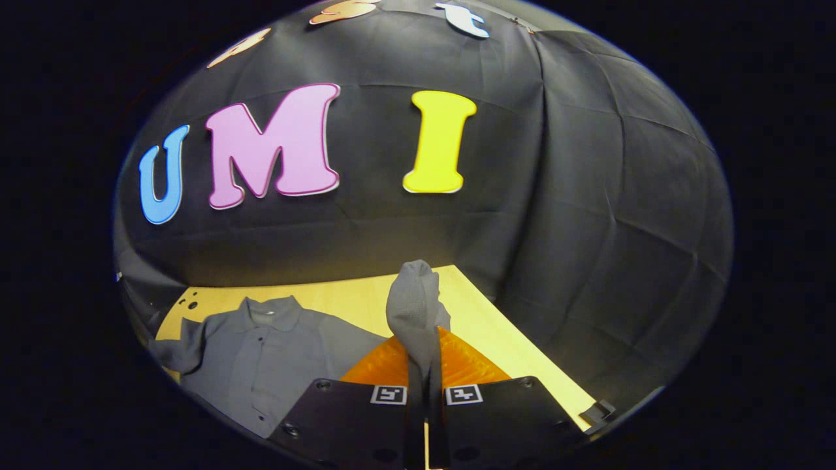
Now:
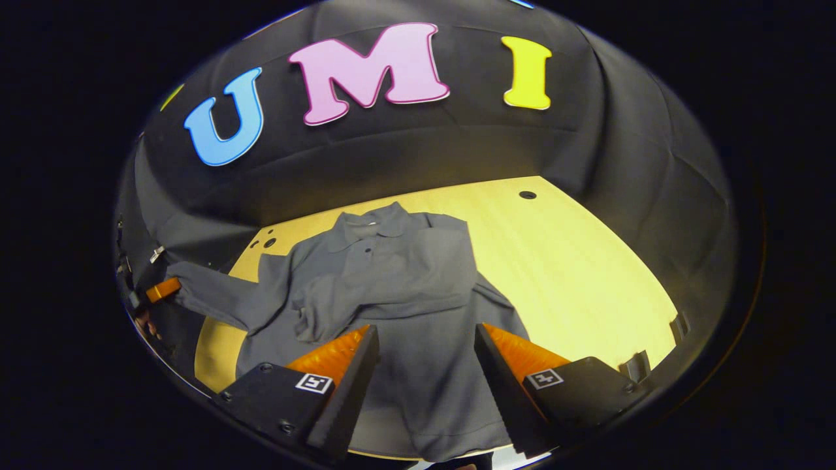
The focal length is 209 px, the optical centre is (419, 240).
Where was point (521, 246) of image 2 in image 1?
hidden
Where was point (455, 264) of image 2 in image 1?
hidden
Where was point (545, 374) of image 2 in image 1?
on the gripper
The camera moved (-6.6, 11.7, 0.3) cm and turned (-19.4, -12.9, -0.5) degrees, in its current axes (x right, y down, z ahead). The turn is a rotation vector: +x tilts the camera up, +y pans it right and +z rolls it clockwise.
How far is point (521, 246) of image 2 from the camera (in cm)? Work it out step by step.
In image 1: hidden, so can't triangulate
Depth ~ 39.0 cm
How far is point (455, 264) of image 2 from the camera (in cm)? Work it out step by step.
In image 1: hidden, so can't triangulate
Depth ~ 34.4 cm
